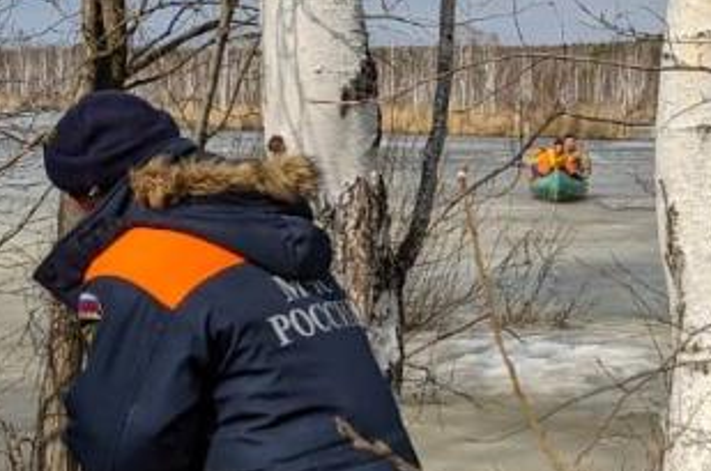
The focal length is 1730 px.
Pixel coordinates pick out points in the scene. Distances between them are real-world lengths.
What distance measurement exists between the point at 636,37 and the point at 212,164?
1674 mm

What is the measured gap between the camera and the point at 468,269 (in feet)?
43.8

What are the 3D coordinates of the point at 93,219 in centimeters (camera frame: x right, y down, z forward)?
(-44, -3, 295)

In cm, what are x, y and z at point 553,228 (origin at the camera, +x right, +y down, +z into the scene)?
(215, -8, 1865)

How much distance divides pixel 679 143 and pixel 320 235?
4.03 feet

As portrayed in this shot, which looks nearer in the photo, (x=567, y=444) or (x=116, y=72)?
(x=116, y=72)

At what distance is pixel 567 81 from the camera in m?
5.70

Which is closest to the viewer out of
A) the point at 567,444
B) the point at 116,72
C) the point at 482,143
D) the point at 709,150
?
the point at 709,150

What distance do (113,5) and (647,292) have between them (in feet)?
33.5

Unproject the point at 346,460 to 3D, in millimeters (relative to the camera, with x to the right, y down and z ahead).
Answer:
(-15, 369, 2823)

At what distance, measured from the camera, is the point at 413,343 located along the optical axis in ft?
40.0

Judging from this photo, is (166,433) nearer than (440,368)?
Yes

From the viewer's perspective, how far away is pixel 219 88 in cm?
477

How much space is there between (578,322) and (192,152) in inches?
407

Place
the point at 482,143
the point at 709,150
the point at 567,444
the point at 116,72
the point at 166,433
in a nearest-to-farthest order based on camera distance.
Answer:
the point at 166,433, the point at 709,150, the point at 116,72, the point at 567,444, the point at 482,143

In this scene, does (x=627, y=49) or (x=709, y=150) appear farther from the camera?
(x=627, y=49)

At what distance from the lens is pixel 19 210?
20.0 feet

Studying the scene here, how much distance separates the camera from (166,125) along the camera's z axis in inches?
120

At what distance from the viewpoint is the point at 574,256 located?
1698 centimetres

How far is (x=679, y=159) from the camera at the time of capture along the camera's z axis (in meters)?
3.92

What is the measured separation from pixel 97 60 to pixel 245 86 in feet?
1.38

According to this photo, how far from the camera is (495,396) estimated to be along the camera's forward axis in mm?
10329

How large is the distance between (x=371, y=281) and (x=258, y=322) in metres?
0.94
